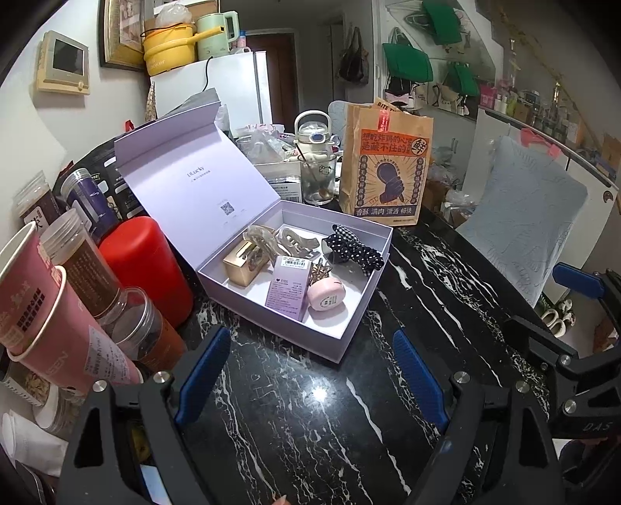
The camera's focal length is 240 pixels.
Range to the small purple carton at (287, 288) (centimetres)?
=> 31.4 centimetres
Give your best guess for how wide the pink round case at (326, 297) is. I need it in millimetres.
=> 50 millimetres
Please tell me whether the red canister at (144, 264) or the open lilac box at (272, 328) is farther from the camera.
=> The open lilac box
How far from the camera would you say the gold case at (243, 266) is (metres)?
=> 0.342 metres
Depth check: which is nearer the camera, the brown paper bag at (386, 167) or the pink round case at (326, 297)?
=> The pink round case
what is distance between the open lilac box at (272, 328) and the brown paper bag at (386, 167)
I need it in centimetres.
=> 32.8 centimetres
